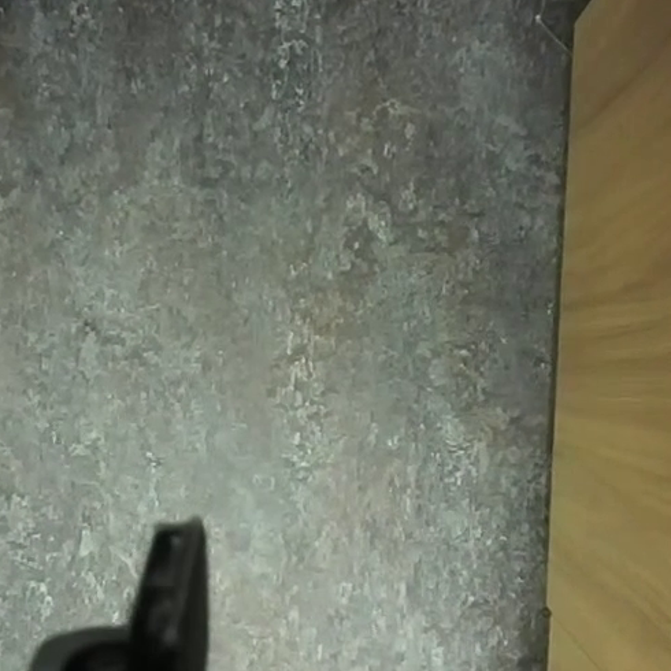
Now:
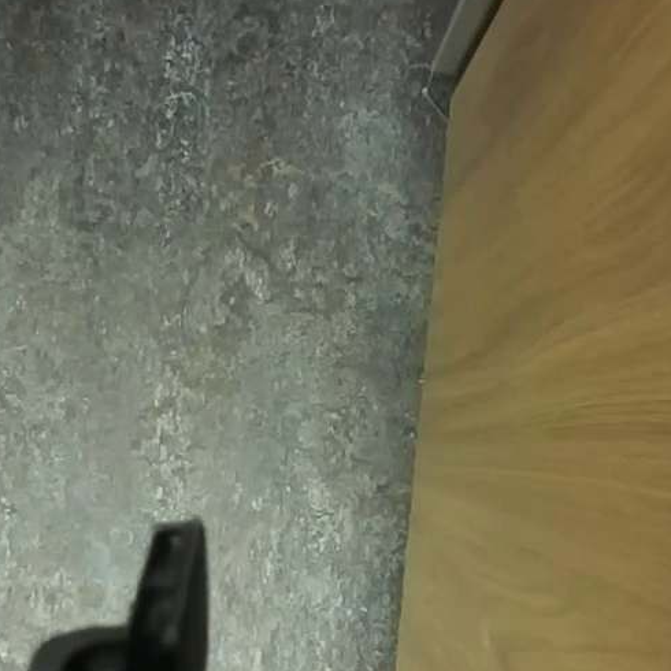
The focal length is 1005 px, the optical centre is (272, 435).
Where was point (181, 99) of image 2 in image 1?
[293, 47]
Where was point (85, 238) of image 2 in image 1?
[209, 195]
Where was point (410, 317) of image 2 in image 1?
[534, 248]
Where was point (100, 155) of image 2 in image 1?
[217, 111]
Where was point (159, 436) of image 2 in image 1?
[293, 383]
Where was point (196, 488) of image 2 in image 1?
[332, 431]
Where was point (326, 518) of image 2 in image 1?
[462, 452]
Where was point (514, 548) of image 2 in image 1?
out of view
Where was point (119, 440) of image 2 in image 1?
[255, 389]
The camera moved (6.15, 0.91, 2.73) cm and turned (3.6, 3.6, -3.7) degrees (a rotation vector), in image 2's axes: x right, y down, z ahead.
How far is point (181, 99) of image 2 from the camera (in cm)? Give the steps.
Same point in image 1: (293, 47)
Lens distortion: small
With the camera's turn undone = (293, 47) rotated by (-3.6, -3.6, 3.7) degrees = (253, 118)
Parallax in x = 253 − 181 = 72 px
Pixels from centre = 253 − 272 = -19 px
Depth = (focal length × move right − pixels from centre × move ahead) / parallax = (1005 × 6.15 − (-19) × 2.73) / 72 = (6180.75 − (-51.87)) / 72 = 6232.62 / 72 = 86.6 cm
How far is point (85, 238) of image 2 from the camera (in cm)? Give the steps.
Same point in image 1: (209, 195)
Lens distortion: small
With the camera's turn undone = (209, 195) rotated by (-3.6, -3.6, 3.7) degrees = (160, 254)
Parallax in x = 160 − 85 = 75 px
Pixels from centre = 160 − 272 = -112 px
Depth = (focal length × move right − pixels from centre × move ahead) / parallax = (1005 × 6.15 − (-112) × 2.73) / 75 = (6180.75 − (-305.76)) / 75 = 6486.51 / 75 = 86.5 cm
